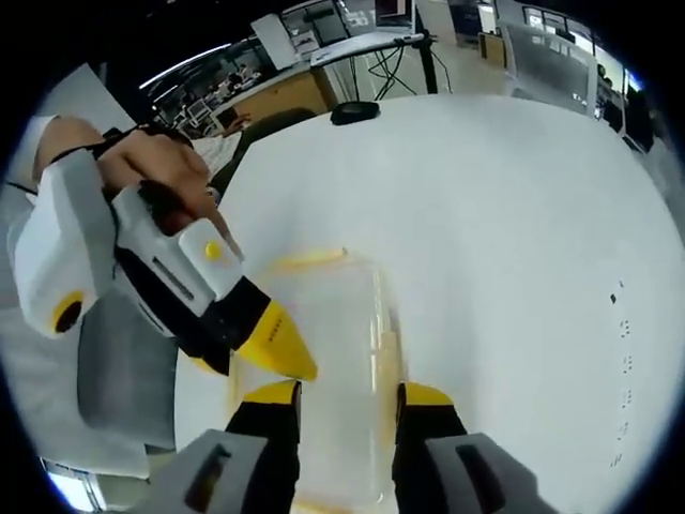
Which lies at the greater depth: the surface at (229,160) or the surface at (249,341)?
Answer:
The surface at (229,160).
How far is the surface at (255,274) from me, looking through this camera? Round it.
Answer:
0.27 m.
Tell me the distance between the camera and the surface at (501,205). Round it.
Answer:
0.20 m.
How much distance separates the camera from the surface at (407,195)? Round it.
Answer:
0.25 m.
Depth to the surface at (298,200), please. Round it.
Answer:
0.31 m.
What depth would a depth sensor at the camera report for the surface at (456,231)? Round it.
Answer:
0.21 m.
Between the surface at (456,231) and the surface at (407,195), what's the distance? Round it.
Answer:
0.08 m.
